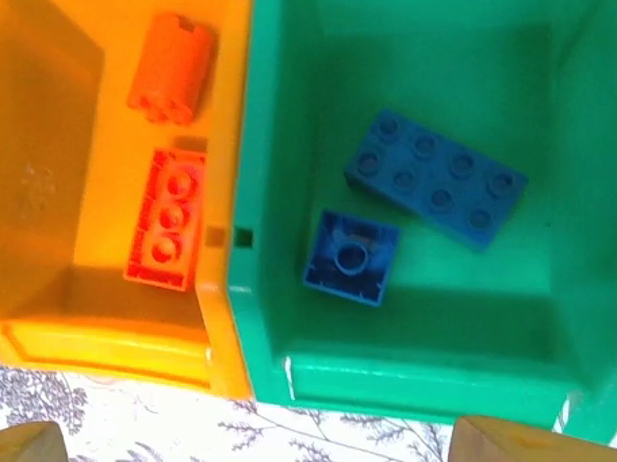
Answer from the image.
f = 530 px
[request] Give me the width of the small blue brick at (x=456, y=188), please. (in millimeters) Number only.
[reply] 32
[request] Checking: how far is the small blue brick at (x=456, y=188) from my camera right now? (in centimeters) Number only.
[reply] 20.4
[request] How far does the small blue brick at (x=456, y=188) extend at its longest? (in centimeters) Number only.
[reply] 6.2
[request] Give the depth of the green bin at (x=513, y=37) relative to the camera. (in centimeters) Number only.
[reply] 22.6
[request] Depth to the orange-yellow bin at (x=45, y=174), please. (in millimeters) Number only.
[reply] 246
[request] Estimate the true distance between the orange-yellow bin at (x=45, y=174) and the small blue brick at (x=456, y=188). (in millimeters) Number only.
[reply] 181
